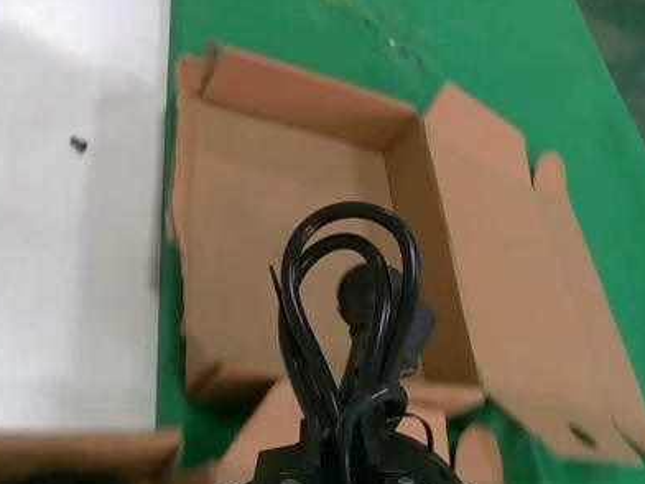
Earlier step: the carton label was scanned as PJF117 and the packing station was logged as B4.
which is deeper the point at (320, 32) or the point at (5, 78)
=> the point at (320, 32)
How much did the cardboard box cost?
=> Can't tell from the photo.
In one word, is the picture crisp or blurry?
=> Blurry
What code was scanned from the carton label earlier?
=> The carton label was scanned as PJF117.
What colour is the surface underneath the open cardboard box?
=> The surface under the box is green.
